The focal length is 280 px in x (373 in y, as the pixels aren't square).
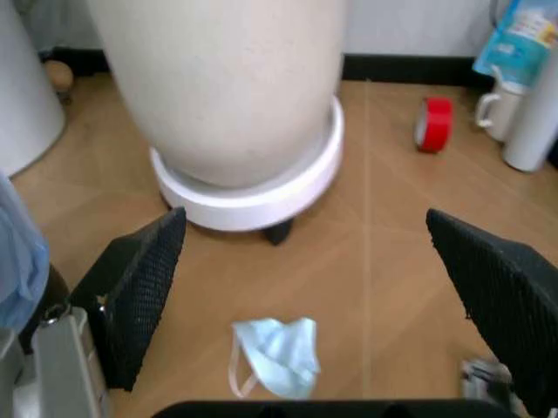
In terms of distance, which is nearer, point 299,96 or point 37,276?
point 37,276

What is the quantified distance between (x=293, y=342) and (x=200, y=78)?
301 millimetres

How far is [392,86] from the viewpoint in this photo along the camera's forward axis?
32.61 inches

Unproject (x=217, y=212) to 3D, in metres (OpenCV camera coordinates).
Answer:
(-0.099, 0.003, 0.479)

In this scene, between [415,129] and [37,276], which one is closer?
[37,276]

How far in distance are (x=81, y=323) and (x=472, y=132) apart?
0.83 m

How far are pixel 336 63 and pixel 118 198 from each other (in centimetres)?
54.6

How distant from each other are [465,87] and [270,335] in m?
0.78

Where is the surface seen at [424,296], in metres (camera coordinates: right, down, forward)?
(0.252, 0.111, 0.470)

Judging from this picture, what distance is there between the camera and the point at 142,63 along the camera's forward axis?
363 millimetres

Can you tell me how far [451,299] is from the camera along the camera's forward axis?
18.25 inches

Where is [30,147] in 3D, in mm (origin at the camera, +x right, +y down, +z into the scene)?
(-654, -123, 740)

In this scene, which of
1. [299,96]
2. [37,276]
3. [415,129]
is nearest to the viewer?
[37,276]

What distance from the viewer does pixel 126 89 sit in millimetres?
408

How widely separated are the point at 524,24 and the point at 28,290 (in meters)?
0.90

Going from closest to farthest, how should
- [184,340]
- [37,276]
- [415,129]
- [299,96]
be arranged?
1. [37,276]
2. [299,96]
3. [184,340]
4. [415,129]

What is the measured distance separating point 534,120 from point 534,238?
18.3 cm

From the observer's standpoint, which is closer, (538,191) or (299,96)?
(299,96)

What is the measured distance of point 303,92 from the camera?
0.39 metres

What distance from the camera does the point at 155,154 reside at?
0.55 meters

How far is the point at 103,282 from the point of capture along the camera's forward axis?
0.08m

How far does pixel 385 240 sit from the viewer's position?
0.54 meters

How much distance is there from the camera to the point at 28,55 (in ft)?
2.38
